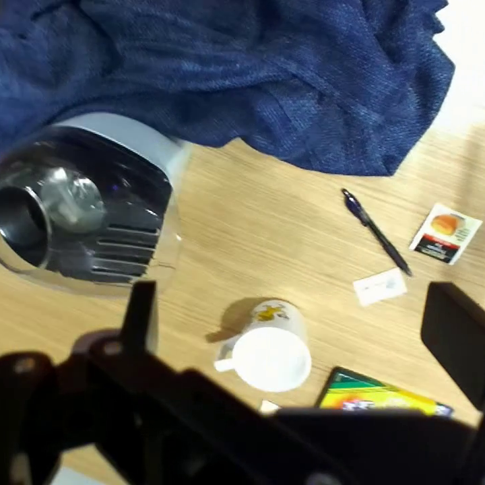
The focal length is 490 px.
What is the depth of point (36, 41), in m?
0.520
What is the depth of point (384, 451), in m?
0.086
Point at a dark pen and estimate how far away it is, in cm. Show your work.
Position in the image: (351, 203)
Opposite edges: (341, 190), (409, 275)
Apparent size = sqrt((409 - 341)^2 + (275 - 190)^2) = 109 px
Actual size ≈ 14.1 cm
Distance = focal length * actual size / apparent size = 490 * 14.1 / 109 = 63.4 cm
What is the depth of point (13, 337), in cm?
82.8
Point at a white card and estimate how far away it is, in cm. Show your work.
Position in the image: (382, 287)
Opposite edges: (357, 294), (403, 279)
Apparent size = sqrt((403 - 357)^2 + (294 - 279)^2) = 48 px
Actual size ≈ 5.9 cm
Distance = focal length * actual size / apparent size = 490 * 5.9 / 48 = 60.2 cm
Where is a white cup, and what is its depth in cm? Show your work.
Position in the image: (271, 358)
Opposite edges: (253, 386), (290, 303)
Apparent size = sqrt((290 - 253)^2 + (386 - 303)^2) = 91 px
Actual size ≈ 11.8 cm
Distance = focal length * actual size / apparent size = 490 * 11.8 / 91 = 63.5 cm
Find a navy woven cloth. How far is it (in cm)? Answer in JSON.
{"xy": [313, 78], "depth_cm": 49.4}
